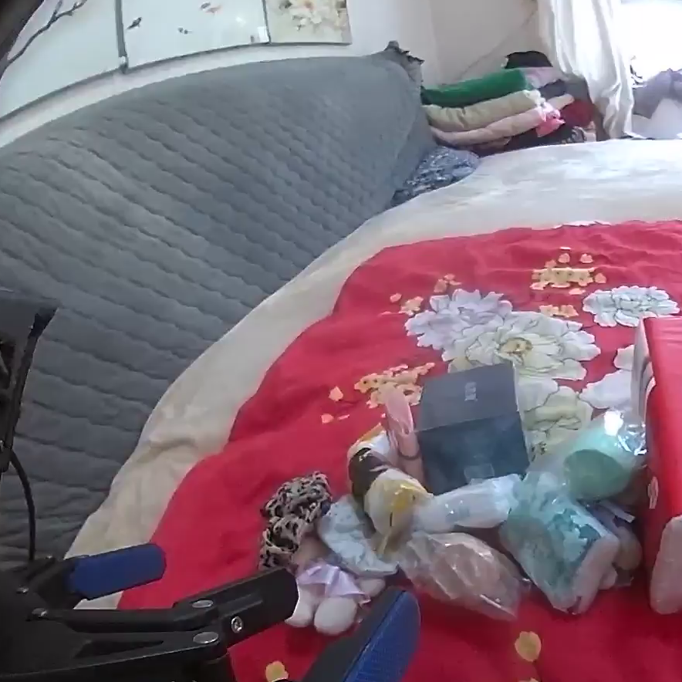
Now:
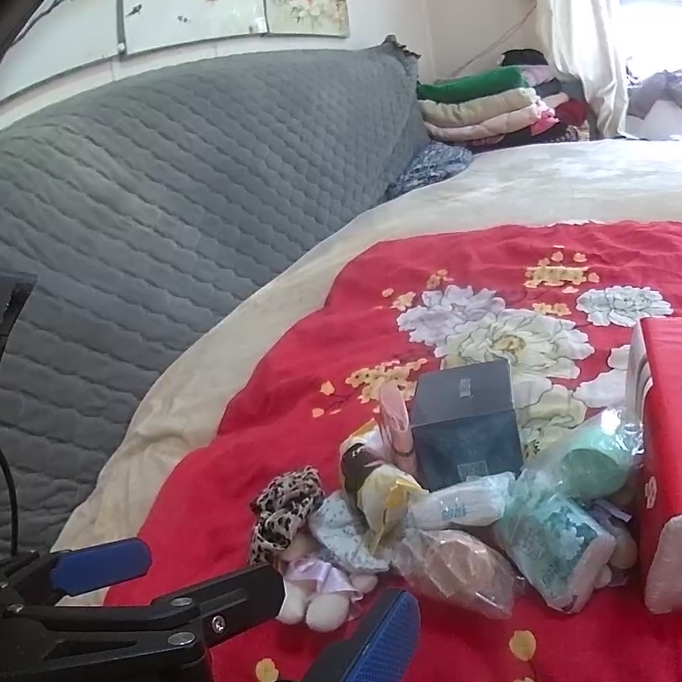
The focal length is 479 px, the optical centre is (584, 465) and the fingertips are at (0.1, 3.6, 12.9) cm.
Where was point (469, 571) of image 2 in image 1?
[473, 573]
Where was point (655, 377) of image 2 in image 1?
[657, 377]
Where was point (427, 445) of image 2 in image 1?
[432, 449]
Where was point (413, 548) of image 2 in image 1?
[418, 551]
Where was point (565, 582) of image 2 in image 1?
[569, 584]
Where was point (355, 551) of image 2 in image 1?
[362, 554]
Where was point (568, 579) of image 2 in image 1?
[572, 580]
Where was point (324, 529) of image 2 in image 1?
[332, 533]
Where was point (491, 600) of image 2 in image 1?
[496, 602]
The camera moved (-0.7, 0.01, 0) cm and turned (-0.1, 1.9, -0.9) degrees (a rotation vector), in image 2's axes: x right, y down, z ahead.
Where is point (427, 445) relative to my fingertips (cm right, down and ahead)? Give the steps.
In image 1: (432, 449)
Lens distortion: too large to triangulate
Estimated depth ~ 31.1 cm
Right of the camera ~ -10.6 cm
Down from the camera ~ -1.3 cm
Offset = (right, down, depth) - fingertips = (-10.6, -1.3, 31.1) - (0.1, 3.6, 12.9) = (-10.7, -4.9, 18.2) cm
Between the fingers? no
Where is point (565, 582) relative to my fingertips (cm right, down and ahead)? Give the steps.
In image 1: (569, 584)
Lens distortion: small
Corrected for the turn = (569, 584) rotated by (0.1, -1.9, 0.9) degrees = (551, 583)
Shift in x = 551 - 565 = -14 px
Pixels from centre = 551 - 584 = -33 px
Depth = (focal length * move right - pixels from centre * move ahead) / shift = (479 * (-0.7) - (-33) * 0) / (-14) = (-335.3 - 0) / (-14) = -335.3 / (-14) = 23.9 cm
Right of the camera ~ -0.9 cm
Down from the camera ~ 6.0 cm
Offset = (right, down, depth) - fingertips = (-0.9, 6.0, 23.9) - (0.1, 3.6, 12.9) = (-1.0, 2.4, 11.0) cm
Between the fingers? no
